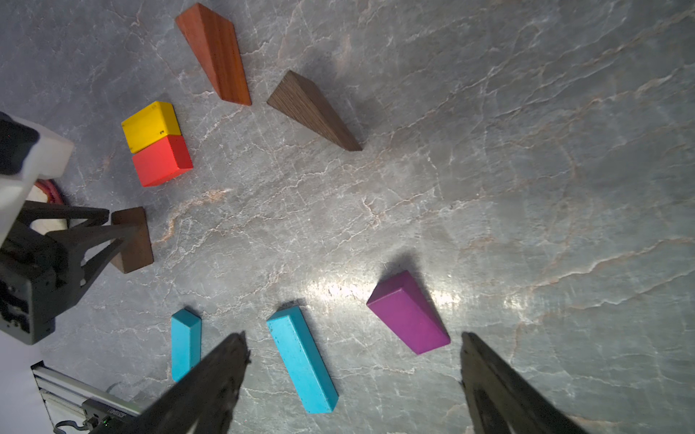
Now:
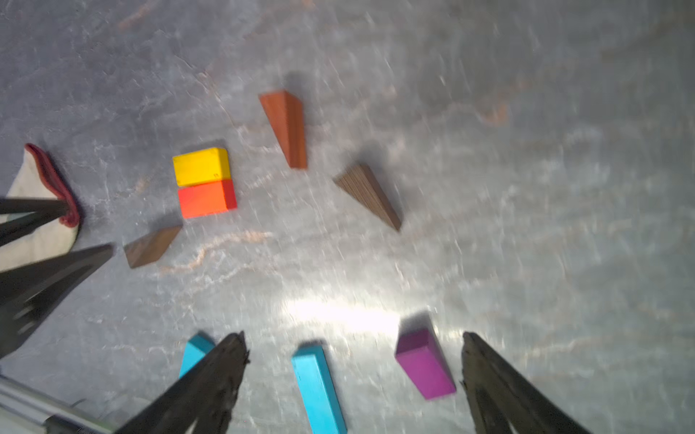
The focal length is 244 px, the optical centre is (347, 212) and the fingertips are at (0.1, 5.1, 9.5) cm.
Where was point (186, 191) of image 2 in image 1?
[138, 157]
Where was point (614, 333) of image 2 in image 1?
[653, 242]
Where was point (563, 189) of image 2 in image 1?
[563, 53]
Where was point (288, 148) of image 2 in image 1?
[214, 76]
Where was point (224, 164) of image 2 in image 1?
[170, 119]
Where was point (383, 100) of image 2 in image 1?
out of view
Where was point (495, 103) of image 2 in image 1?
out of view
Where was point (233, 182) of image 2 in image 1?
[184, 140]
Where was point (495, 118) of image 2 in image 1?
out of view
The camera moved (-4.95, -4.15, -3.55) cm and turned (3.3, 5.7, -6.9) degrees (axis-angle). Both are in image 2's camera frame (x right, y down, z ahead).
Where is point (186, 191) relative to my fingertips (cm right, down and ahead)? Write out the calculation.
In image 1: (138, 157)
Lens distortion: small
With the camera's turn undone = (138, 157) rotated by (-3.3, -5.7, 6.9) degrees = (104, 139)
Parallax in x = 104 - 186 = -82 px
Pixels from centre = 104 - 347 = -243 px
Depth = (focal length · move right - pixels from centre · move ahead) / parallax = (244 · (-4.95) - (-243) · (-3.55)) / (-82) = (-1207.8 - 862.65) / (-82) = -2070.45 / (-82) = 25.2 cm
Right of the camera ≈ -16.7 cm
Down from the camera ≈ -2.0 cm
Offset = (right, down, depth) - fingertips = (-16.7, -2.0, 25.2) - (0.1, 5.1, 9.5) = (-16.8, -7.1, 15.7) cm
Between the fingers? no
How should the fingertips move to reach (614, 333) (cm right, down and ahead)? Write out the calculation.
In image 1: (653, 242)
Lens distortion: small, but non-square pixels can throw off triangulation
Depth ≈ 17.8 cm
Right of the camera ≈ 19.5 cm
Down from the camera ≈ 8.3 cm
Offset = (right, down, depth) - fingertips = (19.5, 8.3, 17.8) - (0.1, 5.1, 9.5) = (19.4, 3.2, 8.3) cm
Between the fingers? no
